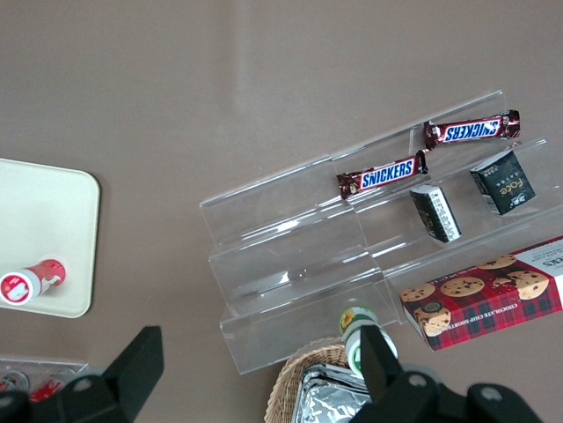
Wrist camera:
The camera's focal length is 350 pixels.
Quick check: how far is the point at column 464, row 190 from the point at column 421, row 385?
(A) 0.760 meters
(B) 0.536 meters
Answer:
(B) 0.536 meters
The point at column 421, row 385 or the point at column 92, row 153: which one is nearer the camera?
(A) the point at column 421, row 385
(B) the point at column 92, row 153
Answer:
(A) the point at column 421, row 385
Please tell me the depth of the point at column 456, row 245 as seen from the camera.
(A) 0.266 meters
(B) 0.140 meters
(C) 0.965 meters
(D) 0.507 meters
Answer:
(D) 0.507 meters
Would you say the point at column 147, row 340 lies more than 0.3 meters from where the camera is?
(A) No
(B) Yes
Answer:
(A) No
Give me the depth of the point at column 247, row 94.
(A) 2.336 meters
(B) 0.554 meters
(C) 1.138 meters
Answer:
(B) 0.554 meters
How far away does the point at column 298, row 17 sit from the point where this was shot?
(A) 0.251 meters
(B) 0.538 meters
Answer:
(B) 0.538 meters
If I'm looking through this camera, how far away is the point at column 464, row 190?
(A) 1.629 meters
(B) 0.959 meters
(C) 0.565 meters
(D) 0.332 meters
Answer:
(C) 0.565 meters
